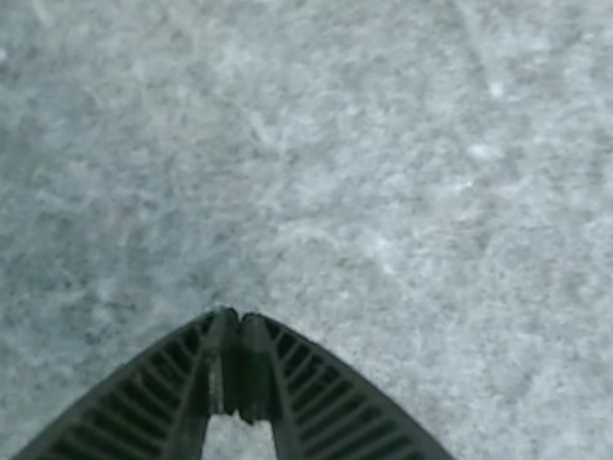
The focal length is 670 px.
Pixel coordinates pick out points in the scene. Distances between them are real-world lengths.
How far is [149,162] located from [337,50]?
5.0cm

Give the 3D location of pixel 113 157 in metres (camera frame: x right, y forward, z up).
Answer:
(-0.044, 0.152, 0.017)

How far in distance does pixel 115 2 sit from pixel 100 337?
78 millimetres

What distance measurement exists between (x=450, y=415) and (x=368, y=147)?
0.06m

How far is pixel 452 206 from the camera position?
5.88 inches

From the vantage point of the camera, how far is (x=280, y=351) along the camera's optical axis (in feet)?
0.38

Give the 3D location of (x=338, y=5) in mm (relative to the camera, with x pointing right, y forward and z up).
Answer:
(8, 154, 52)

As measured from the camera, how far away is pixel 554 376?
0.480ft

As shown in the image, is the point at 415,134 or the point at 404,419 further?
the point at 415,134

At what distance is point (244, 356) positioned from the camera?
120mm

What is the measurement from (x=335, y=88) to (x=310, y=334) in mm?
56

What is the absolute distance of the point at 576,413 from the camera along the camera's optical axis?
0.15m

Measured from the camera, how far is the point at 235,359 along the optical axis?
11.9 cm

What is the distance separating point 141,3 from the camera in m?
0.15

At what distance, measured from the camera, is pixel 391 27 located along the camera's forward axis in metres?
0.15

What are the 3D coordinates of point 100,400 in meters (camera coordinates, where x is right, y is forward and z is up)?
(-0.030, 0.099, -0.025)

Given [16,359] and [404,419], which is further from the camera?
[16,359]

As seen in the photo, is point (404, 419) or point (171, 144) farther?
point (171, 144)

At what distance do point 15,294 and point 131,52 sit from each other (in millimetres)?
61

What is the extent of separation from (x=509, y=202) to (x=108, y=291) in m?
0.09

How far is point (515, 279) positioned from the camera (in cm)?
14.8
